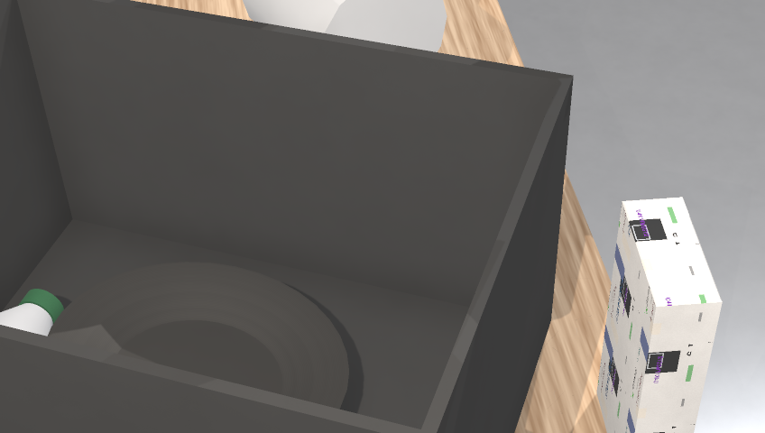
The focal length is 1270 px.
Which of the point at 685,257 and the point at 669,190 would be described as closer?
the point at 685,257

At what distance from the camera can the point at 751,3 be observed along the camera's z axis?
2.34 meters

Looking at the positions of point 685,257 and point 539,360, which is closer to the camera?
point 685,257

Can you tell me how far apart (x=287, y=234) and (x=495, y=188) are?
18.0cm

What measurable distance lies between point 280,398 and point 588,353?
0.37 m

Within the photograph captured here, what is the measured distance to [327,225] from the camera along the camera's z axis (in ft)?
3.07

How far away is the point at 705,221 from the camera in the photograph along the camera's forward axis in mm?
1900

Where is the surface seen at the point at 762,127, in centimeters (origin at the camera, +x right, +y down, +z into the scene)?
(61.7, -14.4, 206.4)

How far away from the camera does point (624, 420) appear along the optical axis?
0.80m

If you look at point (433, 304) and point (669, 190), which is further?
point (669, 190)

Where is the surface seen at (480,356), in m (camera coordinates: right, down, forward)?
(0.051, 0.073, 0.659)

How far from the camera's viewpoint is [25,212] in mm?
956

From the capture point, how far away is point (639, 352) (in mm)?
746

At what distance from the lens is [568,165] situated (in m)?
2.00

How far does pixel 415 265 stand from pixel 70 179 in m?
0.28

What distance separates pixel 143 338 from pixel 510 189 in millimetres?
271

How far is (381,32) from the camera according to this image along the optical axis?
2.938ft
